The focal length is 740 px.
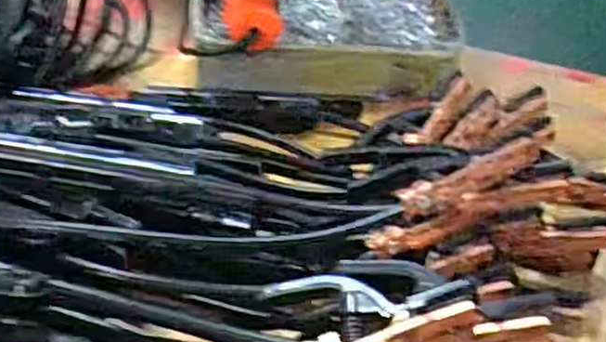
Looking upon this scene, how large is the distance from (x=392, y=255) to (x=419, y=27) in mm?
338

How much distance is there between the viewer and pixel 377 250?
18.19 inches

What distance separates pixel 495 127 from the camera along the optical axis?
603mm

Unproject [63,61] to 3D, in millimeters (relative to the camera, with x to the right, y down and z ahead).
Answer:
(-213, -97, 645)

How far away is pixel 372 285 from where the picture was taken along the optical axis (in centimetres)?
40.7

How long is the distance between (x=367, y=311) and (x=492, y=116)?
0.255 meters

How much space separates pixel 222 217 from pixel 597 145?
369 millimetres

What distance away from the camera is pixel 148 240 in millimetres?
445

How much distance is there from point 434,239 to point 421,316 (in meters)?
0.089

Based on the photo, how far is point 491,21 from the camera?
2.504 metres

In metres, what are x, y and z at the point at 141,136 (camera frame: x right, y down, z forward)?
(-0.120, -0.026, 0.542)

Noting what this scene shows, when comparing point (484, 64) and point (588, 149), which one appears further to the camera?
point (484, 64)

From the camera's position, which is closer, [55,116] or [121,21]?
[55,116]

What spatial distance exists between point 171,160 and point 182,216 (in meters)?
0.038

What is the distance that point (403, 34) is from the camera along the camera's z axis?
717mm

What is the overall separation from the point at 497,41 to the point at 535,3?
164mm

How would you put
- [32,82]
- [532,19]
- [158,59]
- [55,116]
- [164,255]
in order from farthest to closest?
[532,19]
[158,59]
[32,82]
[55,116]
[164,255]

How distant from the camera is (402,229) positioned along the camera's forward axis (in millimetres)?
465

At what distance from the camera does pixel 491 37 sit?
2506 millimetres

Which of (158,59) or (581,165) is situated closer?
(581,165)

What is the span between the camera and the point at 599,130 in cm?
68.8

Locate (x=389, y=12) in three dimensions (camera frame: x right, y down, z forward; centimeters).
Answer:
(8.6, -15.9, 75.4)

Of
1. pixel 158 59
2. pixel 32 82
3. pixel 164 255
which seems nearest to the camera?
pixel 164 255
